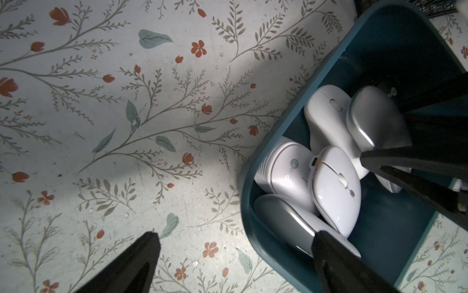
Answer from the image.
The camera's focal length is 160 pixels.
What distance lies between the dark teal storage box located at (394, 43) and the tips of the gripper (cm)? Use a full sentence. From the end effector fingertips to the dark teal storage box located at (394, 43) it is 23.6 cm.
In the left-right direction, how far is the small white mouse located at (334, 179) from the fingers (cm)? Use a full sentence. Lining my fingers up with the small white mouse located at (334, 179) takes a sideways move of 8.5 cm right.
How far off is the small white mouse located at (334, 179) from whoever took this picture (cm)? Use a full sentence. Relative to the camera, the small white mouse located at (334, 179) sits at a depth of 13.9 cm.
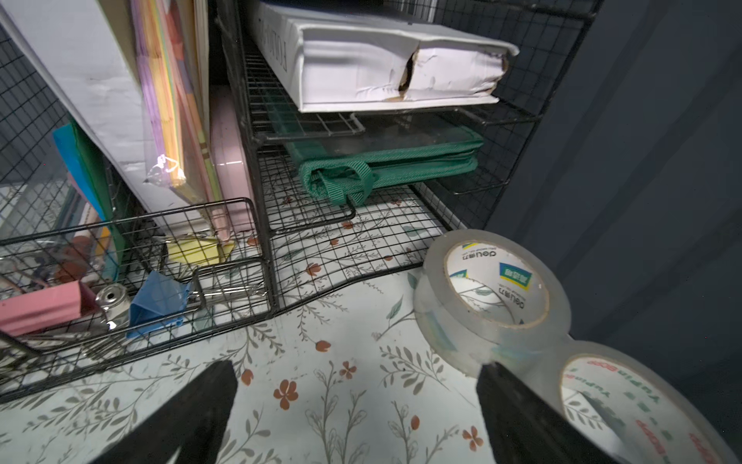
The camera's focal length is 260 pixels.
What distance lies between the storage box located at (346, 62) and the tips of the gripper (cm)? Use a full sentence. From the end effector fingertips to the storage box located at (346, 62) it is 15.7 cm.
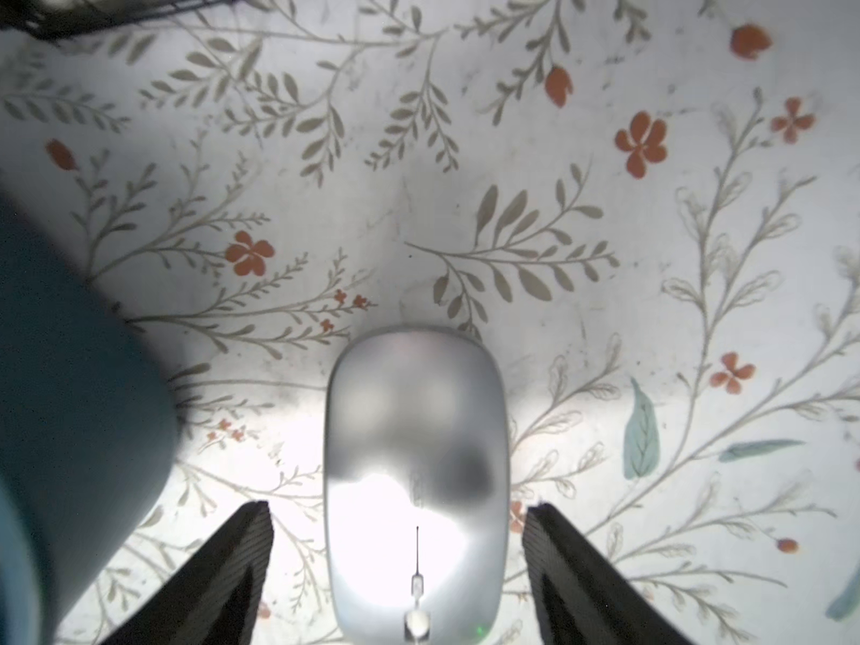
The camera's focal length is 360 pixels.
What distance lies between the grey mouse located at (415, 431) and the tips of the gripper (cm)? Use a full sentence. From the end effector fingertips to the grey mouse located at (415, 431) it is 2.2 cm.
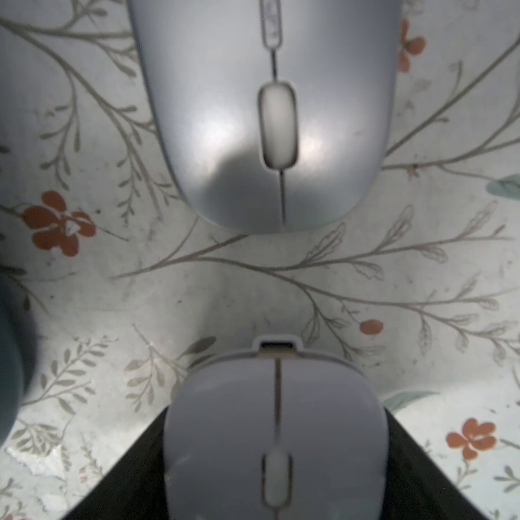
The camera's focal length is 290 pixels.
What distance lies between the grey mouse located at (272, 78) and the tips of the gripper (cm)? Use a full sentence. From the end effector fingertips to the grey mouse located at (272, 78) it is 9.1 cm.
